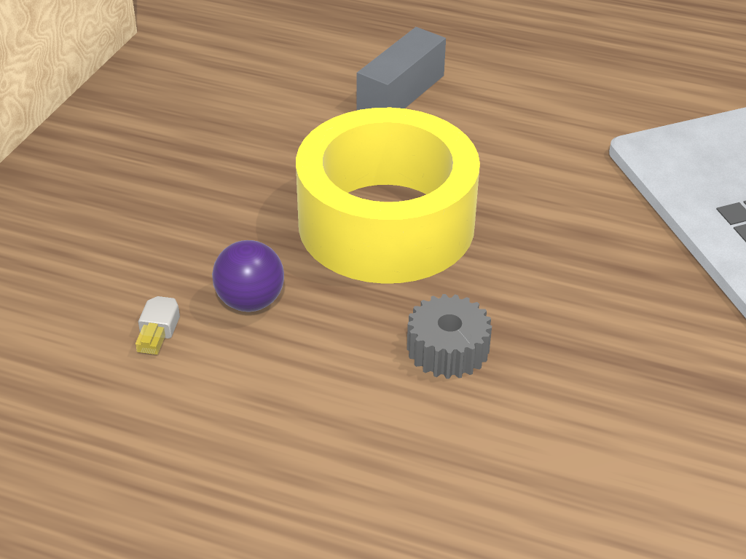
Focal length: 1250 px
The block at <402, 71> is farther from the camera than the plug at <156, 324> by 5.8 inches.
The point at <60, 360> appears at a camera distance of 26.5 inches.
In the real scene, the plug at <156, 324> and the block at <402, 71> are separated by 10.1 inches, point to point.
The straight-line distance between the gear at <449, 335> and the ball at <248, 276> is 4.5 inches.
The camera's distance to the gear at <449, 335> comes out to 26.1 inches.
